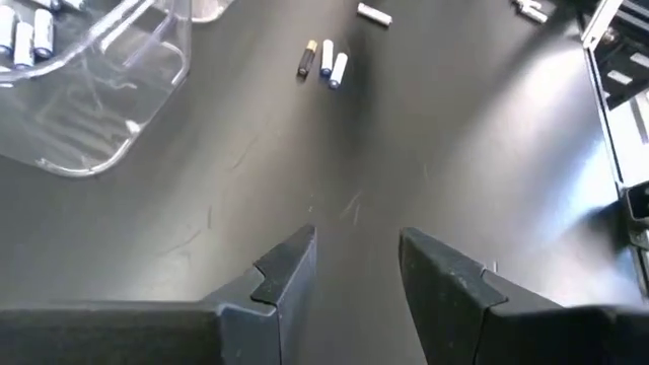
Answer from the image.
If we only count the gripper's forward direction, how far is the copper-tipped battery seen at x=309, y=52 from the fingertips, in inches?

9.9 in

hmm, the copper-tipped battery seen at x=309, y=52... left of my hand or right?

left

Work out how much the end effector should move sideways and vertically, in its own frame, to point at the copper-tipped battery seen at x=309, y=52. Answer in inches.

1.1 in to the left and 2.7 in up

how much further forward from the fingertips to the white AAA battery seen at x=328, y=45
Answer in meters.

0.266 m

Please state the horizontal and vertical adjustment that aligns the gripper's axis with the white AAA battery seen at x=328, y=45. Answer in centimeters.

1.1 cm to the left and 7.6 cm up

